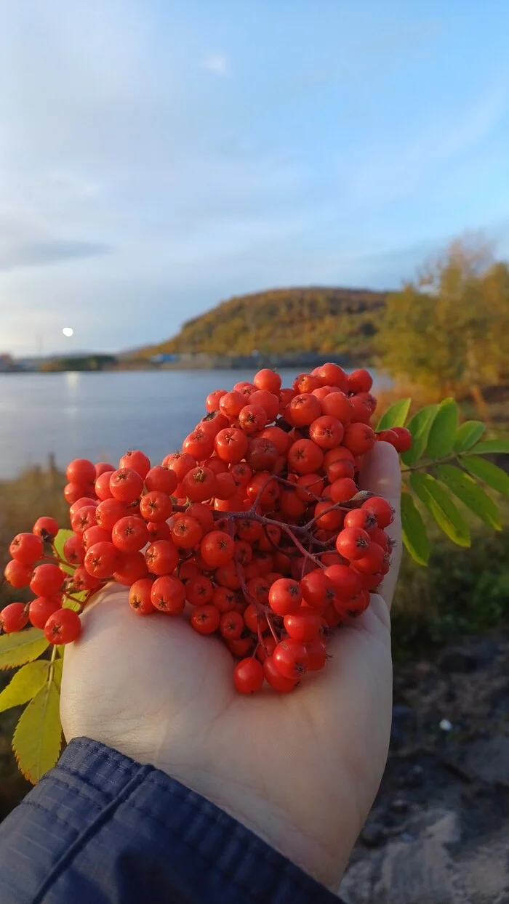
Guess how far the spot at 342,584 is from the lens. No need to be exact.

Depth: 19 centimetres.

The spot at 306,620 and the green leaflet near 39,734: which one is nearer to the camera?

The spot at 306,620 is in front.

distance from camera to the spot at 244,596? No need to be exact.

I'd estimate 21 centimetres.

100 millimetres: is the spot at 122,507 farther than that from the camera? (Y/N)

Y

